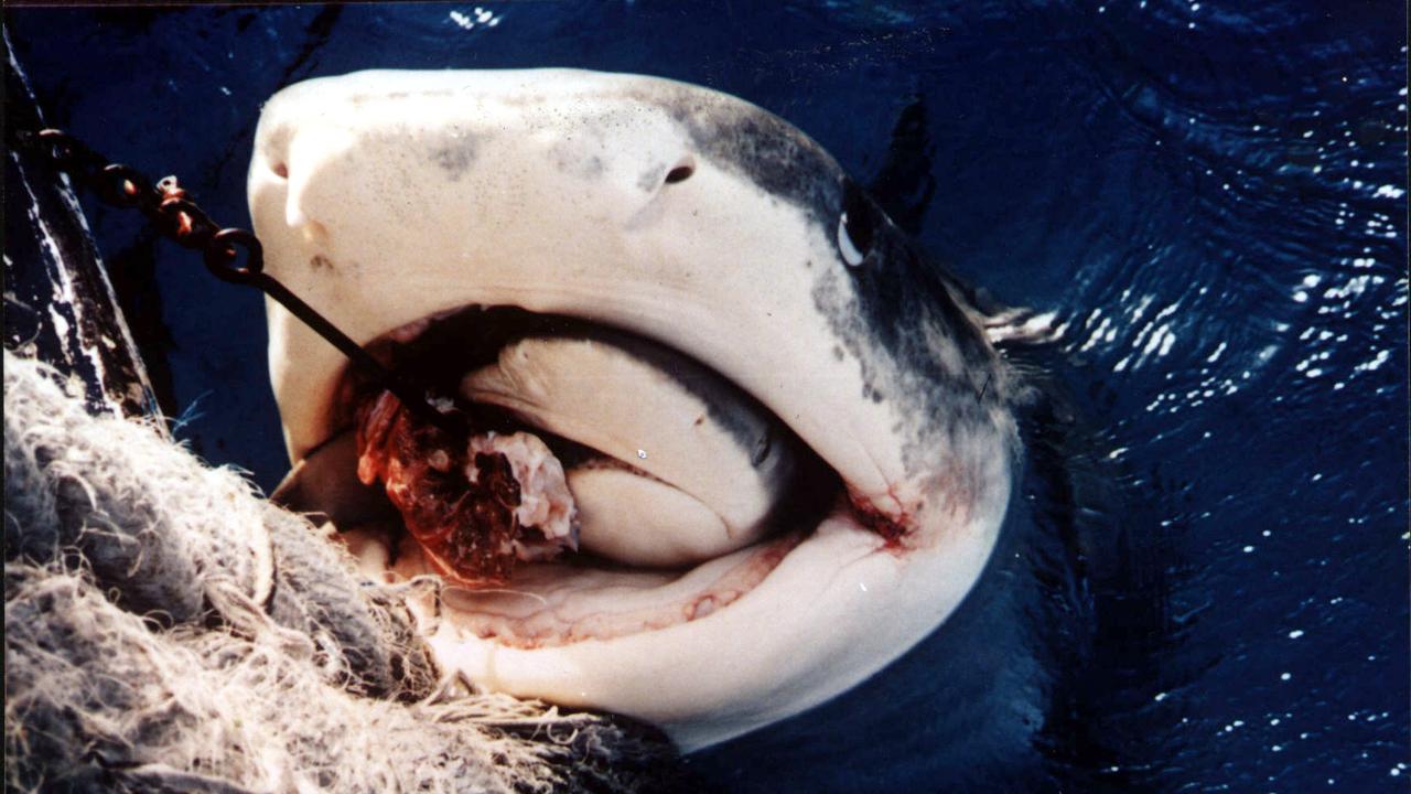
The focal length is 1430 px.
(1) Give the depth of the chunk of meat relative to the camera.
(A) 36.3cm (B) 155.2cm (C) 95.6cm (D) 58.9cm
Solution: (C) 95.6cm
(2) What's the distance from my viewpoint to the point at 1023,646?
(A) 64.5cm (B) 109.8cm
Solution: (B) 109.8cm
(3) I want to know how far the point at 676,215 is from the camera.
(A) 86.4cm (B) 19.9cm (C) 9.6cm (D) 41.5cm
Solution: (A) 86.4cm
